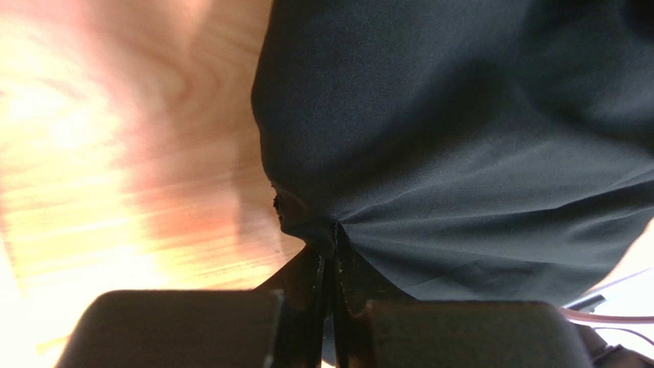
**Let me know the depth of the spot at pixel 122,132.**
11.2 cm

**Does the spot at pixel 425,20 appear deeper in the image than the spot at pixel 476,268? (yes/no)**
no

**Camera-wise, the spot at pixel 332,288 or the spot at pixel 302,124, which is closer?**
the spot at pixel 332,288

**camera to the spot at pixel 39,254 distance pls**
12.8 cm

